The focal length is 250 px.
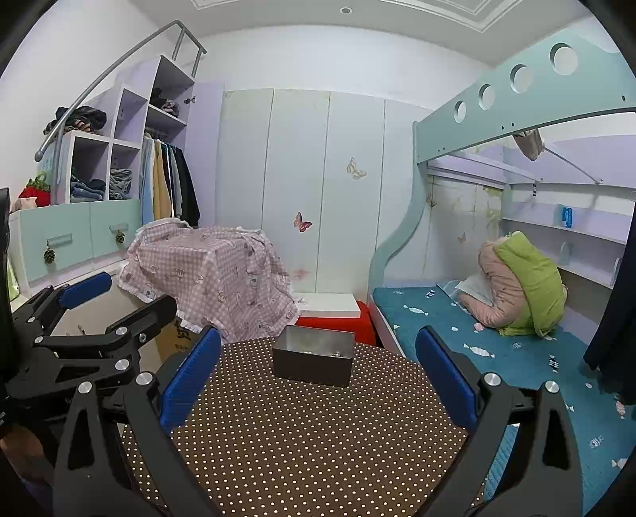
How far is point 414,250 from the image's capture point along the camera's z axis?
5.537 feet

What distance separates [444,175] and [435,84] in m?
0.796

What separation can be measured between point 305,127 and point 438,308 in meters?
1.469

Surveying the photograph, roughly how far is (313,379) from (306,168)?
142.7 cm

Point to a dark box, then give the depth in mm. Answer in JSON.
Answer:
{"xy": [314, 360], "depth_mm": 399}

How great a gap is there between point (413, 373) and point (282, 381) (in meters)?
0.261

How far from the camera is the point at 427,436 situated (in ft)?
0.888

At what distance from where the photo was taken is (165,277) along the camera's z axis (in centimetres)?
94.3

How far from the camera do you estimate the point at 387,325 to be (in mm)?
1279

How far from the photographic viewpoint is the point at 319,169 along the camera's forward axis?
1.572m

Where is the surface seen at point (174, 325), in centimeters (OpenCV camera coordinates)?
(-69.5, 31.8, 101.7)

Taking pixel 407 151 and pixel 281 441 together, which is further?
pixel 407 151

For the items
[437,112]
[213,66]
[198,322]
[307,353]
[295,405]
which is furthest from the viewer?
[213,66]

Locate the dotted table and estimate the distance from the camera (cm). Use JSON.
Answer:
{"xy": [302, 430], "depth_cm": 30.0}

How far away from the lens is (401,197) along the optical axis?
1613 mm

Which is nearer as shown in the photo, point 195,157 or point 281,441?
point 281,441

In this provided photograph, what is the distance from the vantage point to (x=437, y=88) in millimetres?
1432

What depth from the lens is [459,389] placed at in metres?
0.076

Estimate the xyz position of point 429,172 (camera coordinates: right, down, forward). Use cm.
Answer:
(79.4, -62.3, 154.5)
